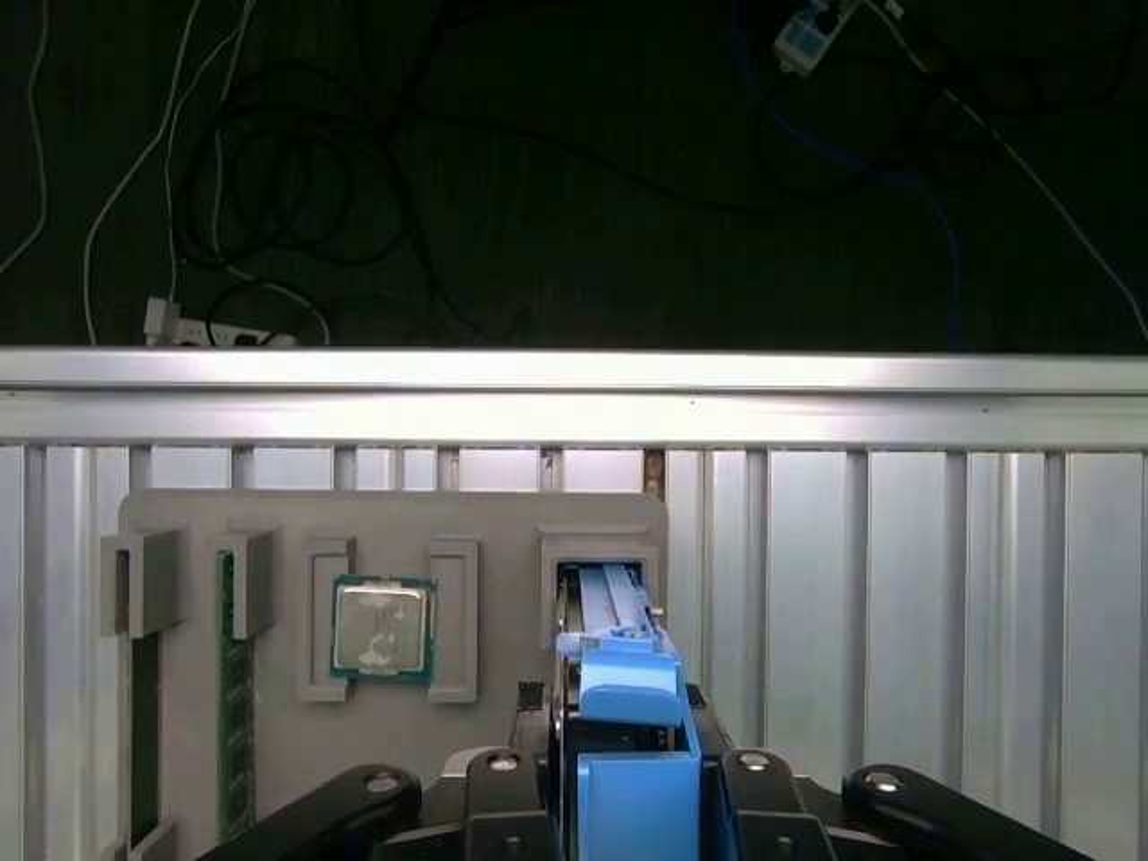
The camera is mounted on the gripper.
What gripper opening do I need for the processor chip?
3.6cm
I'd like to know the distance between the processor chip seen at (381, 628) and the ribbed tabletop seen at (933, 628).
21.3cm
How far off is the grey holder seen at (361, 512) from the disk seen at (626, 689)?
16.2cm
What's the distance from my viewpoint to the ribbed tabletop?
27.8cm
